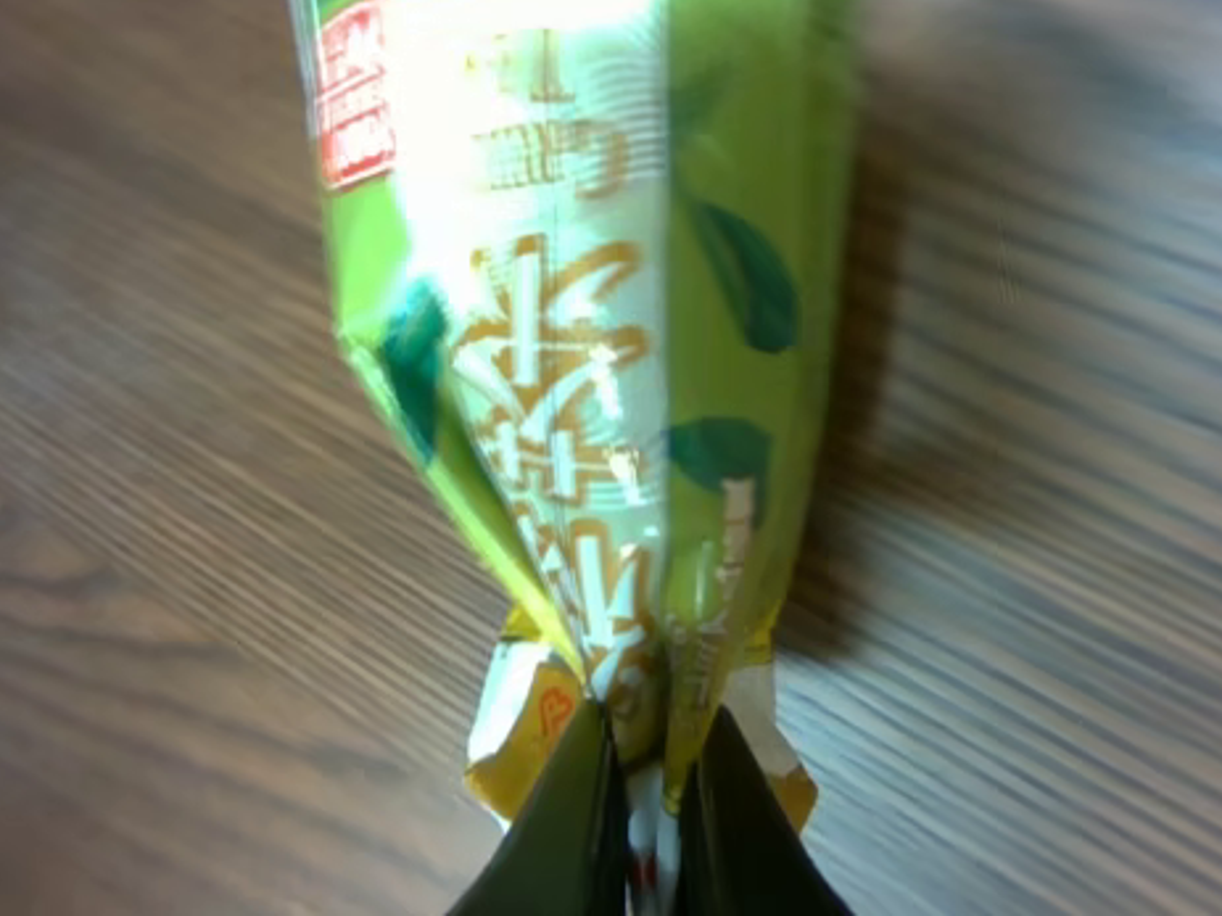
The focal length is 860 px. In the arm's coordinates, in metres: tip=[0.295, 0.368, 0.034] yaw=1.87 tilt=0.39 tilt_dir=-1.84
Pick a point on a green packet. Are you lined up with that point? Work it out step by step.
Green packet: at (581, 122)
Where the gripper would land: (740, 607)
Gap right in the image ≈ -0.007 m
Gap up in the image ≈ 0.066 m
Image right, in the arm's axes = (cos(yaw), sin(yaw)) = (cos(1.87), sin(1.87)) = (-0.295, 0.956)
Image up, in the arm's axes = (-sin(yaw), cos(yaw)) = (-0.956, -0.295)
Move = gap right × image right + gap up × image up = -0.007 × (-0.295, 0.956) + 0.066 × (-0.956, -0.295) = (-0.061, -0.026) m
New position = tip + move = (0.295, 0.368) + (-0.061, -0.026) = (0.234, 0.342) m
Length of the move = √((-0.061)² + (-0.026)²) = 0.066 m
Lined up (within 0.02 m)? 0.066 ≥ 0.02, so no
